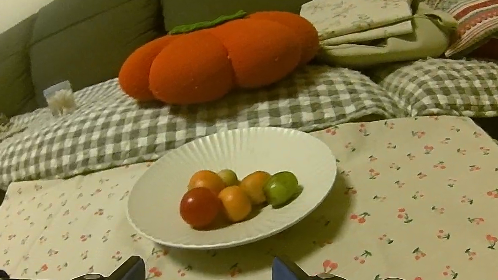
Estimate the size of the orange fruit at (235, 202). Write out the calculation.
True span ≈ 3.3 cm
Edges: (227, 187), (244, 219)
Span in the image = sqrt((244 - 227)^2 + (219 - 187)^2) = 36 px
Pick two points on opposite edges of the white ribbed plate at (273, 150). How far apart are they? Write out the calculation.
True span ≈ 20.6 cm
Edges: (127, 213), (335, 163)
Span in the image = sqrt((335 - 127)^2 + (213 - 163)^2) = 214 px
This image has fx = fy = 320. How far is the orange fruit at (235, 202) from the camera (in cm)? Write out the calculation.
Distance from the camera = focal length * true span / span in the image = 320 * 3.3 / 36 = 29.3 cm
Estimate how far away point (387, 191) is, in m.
0.282
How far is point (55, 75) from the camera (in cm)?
101.4
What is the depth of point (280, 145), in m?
0.355
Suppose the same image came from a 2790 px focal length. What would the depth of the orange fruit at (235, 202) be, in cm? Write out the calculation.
Distance from the camera = focal length * true span / span in the image = 2790 * 3.3 / 36 = 255.8 cm
